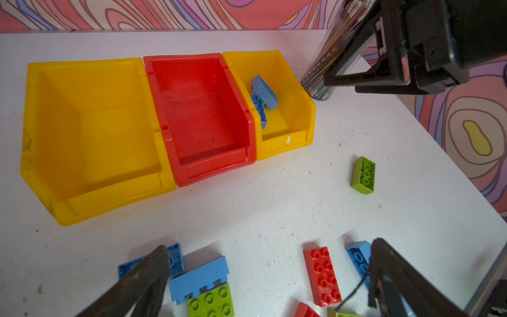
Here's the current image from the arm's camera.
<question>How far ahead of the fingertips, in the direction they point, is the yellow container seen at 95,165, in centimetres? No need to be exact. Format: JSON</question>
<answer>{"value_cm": 16}</answer>
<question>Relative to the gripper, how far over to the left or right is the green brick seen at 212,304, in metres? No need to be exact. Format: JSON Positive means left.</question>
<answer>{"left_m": 0.05}</answer>
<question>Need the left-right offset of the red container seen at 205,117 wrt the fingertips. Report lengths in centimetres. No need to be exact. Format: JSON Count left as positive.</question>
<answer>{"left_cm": 9}</answer>
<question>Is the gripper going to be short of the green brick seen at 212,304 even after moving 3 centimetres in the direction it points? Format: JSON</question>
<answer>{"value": true}</answer>
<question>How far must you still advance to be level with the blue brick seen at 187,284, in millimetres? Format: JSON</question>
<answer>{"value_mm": 55}</answer>
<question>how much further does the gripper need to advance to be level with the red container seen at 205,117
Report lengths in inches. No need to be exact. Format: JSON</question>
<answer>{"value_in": 10}</answer>
